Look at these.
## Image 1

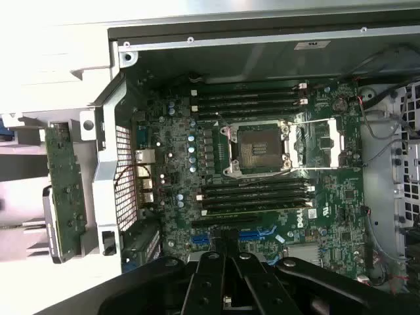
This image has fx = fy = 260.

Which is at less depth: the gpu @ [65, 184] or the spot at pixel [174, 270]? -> spot at pixel [174, 270]
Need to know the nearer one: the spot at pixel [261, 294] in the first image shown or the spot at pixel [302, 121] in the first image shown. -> spot at pixel [261, 294] in the first image shown
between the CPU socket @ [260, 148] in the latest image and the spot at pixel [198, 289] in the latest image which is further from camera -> CPU socket @ [260, 148] in the latest image
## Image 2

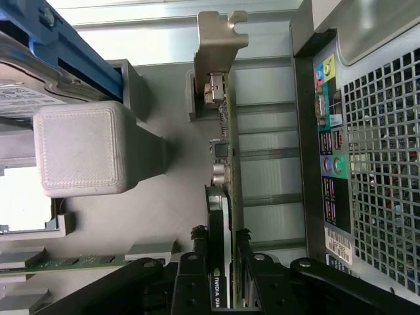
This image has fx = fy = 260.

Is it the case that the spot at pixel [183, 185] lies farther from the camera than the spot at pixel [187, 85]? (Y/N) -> Y
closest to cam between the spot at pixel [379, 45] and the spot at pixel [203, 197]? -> spot at pixel [379, 45]
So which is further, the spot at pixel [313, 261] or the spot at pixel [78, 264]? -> spot at pixel [78, 264]
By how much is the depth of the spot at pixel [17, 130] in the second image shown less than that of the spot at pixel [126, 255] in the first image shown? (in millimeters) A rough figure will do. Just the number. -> 38
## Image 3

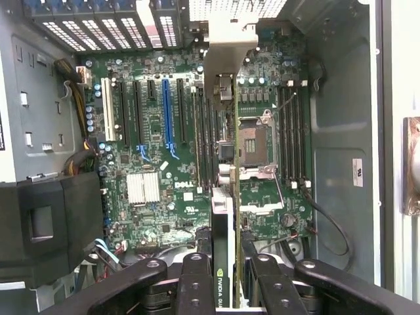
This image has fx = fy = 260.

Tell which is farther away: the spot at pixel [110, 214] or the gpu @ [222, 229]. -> spot at pixel [110, 214]
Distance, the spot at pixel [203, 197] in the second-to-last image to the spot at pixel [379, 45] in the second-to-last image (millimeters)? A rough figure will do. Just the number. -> 156
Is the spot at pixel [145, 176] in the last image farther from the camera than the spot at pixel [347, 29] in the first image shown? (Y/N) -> Y
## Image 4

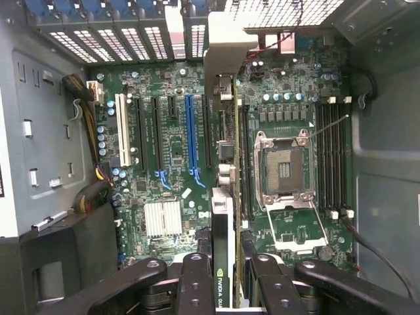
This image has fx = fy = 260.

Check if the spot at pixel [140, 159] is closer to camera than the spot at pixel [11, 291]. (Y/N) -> N
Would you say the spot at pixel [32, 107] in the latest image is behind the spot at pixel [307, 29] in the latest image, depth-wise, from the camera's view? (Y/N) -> N
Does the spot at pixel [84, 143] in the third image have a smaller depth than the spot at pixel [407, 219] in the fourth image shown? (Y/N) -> N
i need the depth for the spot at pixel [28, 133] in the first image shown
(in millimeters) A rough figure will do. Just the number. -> 337
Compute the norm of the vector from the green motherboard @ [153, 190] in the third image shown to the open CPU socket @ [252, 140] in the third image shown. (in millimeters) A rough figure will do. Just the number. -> 159
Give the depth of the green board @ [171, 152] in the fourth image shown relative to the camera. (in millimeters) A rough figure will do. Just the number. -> 321
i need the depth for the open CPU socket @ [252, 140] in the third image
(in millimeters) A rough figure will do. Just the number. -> 375
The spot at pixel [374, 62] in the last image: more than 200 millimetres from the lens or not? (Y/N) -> Y
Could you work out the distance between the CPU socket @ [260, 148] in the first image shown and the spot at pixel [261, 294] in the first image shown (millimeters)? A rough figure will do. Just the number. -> 282
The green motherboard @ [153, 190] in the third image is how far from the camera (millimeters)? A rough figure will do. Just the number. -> 367
